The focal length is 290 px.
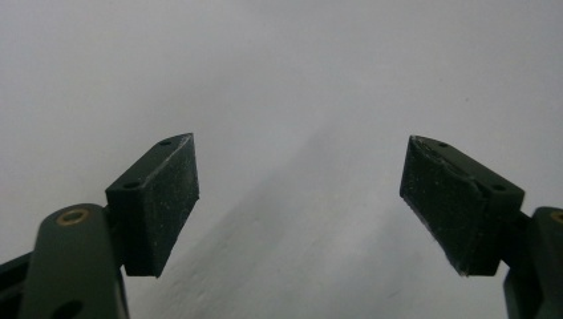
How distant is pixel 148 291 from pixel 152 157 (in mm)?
78

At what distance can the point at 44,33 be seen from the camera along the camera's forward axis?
0.186 meters

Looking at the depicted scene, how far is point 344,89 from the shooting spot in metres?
0.183

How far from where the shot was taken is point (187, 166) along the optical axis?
0.332ft

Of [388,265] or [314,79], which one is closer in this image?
[388,265]

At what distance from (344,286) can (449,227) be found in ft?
0.227

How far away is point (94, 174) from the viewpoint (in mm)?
152

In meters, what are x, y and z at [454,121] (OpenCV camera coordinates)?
(0.107, -0.024, 0.178)

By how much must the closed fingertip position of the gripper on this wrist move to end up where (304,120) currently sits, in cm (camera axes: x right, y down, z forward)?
(0.9, -1.9, 6.4)

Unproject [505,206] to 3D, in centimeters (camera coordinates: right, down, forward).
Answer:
(5.5, 1.2, 7.1)

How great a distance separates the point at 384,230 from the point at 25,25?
25.5 cm

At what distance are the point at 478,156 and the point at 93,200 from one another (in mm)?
215

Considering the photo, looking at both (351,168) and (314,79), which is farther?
(314,79)

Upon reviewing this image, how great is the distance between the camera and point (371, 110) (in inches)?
6.99

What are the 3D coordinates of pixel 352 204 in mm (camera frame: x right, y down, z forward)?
(38, 23, 153)

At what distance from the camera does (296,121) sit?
17.1cm

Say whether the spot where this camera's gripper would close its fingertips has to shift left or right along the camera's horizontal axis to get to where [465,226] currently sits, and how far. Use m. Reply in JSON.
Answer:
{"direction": "right", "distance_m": 0.045}

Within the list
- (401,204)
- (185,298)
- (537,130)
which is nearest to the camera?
(185,298)

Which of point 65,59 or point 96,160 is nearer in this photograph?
point 96,160

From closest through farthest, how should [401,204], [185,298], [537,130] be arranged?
[185,298]
[401,204]
[537,130]

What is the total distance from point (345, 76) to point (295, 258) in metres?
0.118

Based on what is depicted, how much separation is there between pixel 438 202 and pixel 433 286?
0.074m

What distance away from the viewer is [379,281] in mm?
138

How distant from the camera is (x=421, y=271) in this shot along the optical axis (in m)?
0.141

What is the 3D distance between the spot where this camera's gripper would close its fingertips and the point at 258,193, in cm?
5.3

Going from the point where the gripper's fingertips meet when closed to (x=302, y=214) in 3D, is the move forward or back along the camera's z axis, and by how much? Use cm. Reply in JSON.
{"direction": "forward", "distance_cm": 4.2}

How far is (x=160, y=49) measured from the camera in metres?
0.187
